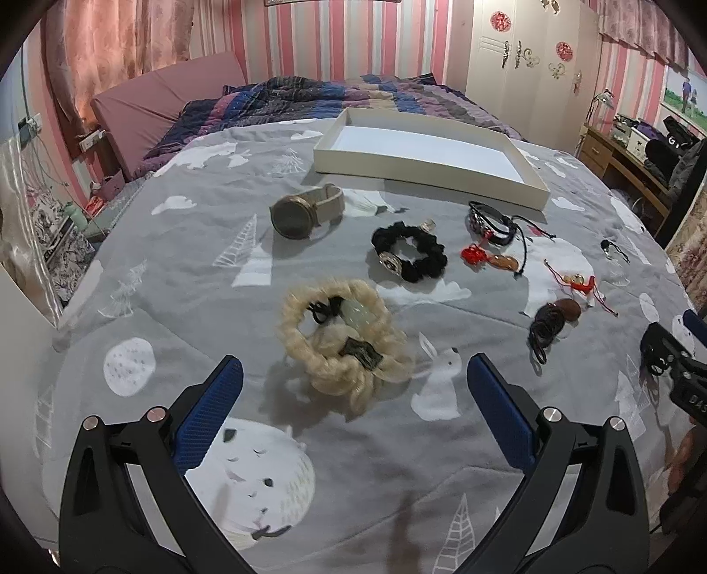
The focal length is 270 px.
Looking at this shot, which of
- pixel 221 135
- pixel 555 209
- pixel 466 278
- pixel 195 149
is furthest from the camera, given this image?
pixel 221 135

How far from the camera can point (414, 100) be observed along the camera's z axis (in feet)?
4.754

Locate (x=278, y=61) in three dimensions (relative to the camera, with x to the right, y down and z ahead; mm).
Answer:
(-786, -2308, 2085)

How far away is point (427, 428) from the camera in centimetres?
14.7

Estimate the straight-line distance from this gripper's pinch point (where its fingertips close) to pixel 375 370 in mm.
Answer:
40

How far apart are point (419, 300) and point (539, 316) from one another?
0.106m

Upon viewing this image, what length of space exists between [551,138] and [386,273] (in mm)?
3159

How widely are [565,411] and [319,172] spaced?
37.4 cm

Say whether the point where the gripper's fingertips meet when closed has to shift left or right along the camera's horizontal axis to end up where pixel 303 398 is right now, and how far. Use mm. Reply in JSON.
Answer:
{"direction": "left", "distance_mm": 31}

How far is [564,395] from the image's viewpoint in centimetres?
15.2

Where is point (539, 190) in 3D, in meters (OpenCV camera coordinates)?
(0.249, -0.123, 0.288)

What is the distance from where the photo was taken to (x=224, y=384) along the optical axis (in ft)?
0.300

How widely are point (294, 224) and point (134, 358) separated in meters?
0.189

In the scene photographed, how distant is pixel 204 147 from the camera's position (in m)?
0.429

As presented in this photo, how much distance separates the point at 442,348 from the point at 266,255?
0.554ft

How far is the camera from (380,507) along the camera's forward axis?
11.5 centimetres

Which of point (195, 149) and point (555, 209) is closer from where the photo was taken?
point (555, 209)

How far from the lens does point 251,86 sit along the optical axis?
167.8 cm

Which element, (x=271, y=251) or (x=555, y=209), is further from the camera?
(x=555, y=209)

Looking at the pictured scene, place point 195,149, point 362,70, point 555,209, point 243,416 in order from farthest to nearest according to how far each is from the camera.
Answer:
point 362,70, point 195,149, point 555,209, point 243,416

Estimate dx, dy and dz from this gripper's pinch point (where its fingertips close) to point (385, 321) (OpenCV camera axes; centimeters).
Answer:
(2.0, -1.0, 3.9)

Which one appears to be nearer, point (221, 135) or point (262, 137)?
point (262, 137)

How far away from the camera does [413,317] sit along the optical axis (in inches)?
7.91

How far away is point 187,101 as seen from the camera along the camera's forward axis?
4.450 feet

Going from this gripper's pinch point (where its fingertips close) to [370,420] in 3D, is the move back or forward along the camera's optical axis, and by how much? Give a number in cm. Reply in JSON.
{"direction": "forward", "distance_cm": 2.1}

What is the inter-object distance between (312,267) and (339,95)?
1.680 m

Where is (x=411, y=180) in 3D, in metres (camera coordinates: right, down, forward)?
(0.074, -0.129, 0.326)
